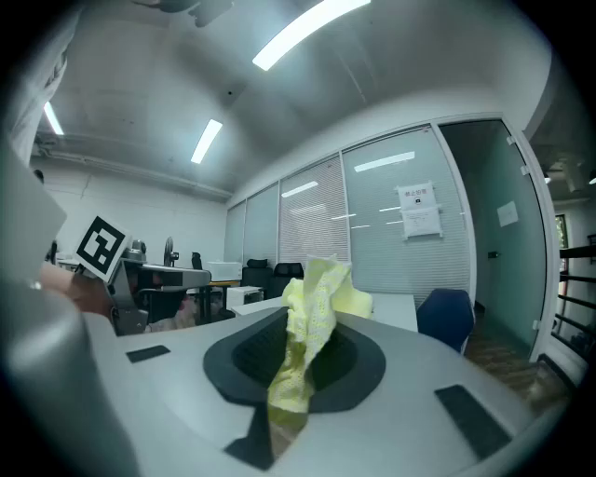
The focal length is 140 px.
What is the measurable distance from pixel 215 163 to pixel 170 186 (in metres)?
1.367

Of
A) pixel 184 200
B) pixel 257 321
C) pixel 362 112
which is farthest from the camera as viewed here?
pixel 184 200

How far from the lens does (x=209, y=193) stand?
3333 mm

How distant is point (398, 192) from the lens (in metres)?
1.122

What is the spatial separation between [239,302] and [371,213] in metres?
1.684

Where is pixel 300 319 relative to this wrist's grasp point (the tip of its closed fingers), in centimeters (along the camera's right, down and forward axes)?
(1.0, 0.7, -1.3)

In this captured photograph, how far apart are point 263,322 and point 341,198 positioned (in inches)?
63.78

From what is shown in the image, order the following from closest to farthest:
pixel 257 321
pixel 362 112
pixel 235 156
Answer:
pixel 257 321 → pixel 362 112 → pixel 235 156

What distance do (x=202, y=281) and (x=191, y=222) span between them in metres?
3.833

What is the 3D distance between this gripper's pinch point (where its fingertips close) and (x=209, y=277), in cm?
12.9

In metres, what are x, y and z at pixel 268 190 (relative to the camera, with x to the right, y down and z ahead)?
(-0.521, -0.872, 2.529)

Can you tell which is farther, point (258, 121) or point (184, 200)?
point (184, 200)

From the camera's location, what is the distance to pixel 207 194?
3368 mm

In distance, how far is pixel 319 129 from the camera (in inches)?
71.87

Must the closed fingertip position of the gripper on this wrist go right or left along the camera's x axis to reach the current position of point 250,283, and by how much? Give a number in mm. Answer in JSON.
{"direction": "left", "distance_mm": 654}

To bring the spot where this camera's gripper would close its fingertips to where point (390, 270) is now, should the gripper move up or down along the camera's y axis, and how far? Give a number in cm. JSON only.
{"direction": "down", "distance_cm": 25.5}

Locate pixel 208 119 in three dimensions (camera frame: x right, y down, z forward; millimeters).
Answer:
(-1466, -1950, 1688)

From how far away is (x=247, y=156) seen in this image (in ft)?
8.679

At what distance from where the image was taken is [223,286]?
1.765 m

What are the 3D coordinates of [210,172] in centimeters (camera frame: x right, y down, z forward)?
(-205.4, -154.4, 289.5)

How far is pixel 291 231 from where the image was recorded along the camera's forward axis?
200.2cm

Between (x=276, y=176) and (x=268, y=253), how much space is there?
1369 millimetres

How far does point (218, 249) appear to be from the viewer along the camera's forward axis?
3460mm

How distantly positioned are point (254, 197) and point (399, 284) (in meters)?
2.825

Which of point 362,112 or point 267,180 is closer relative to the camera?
point 362,112

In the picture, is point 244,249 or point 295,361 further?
point 244,249

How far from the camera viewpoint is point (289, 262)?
1.950m
